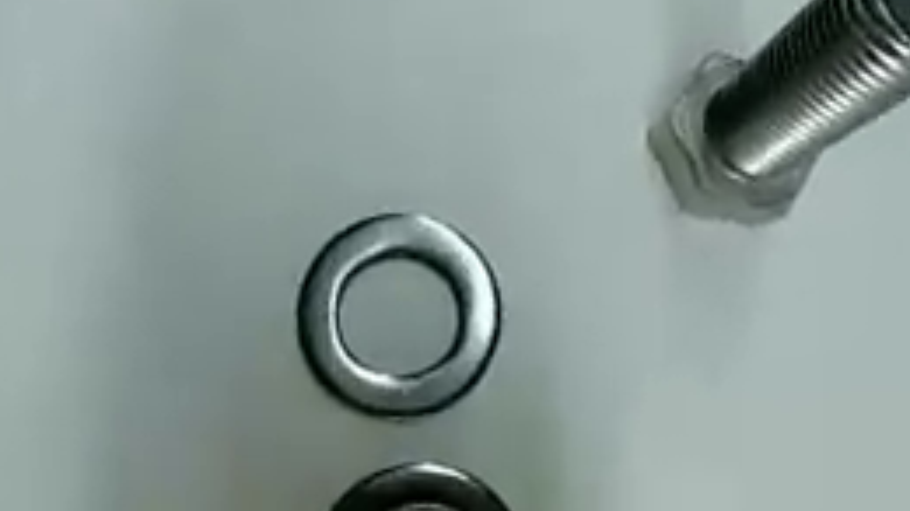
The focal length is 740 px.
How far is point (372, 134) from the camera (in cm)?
13.9
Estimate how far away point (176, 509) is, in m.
0.13
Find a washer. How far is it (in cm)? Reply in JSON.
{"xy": [428, 243], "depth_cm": 13.3}
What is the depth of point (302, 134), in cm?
14.0
